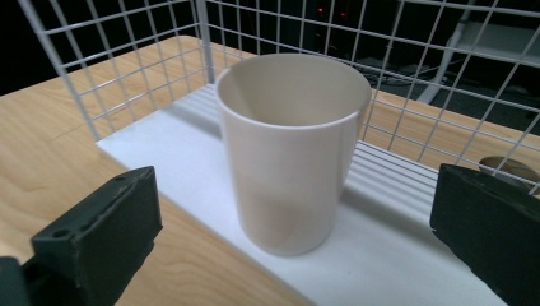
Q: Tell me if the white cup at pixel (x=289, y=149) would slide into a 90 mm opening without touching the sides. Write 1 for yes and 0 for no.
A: 1
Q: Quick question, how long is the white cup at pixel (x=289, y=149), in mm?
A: 118 mm
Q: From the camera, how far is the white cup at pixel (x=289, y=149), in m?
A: 0.110 m
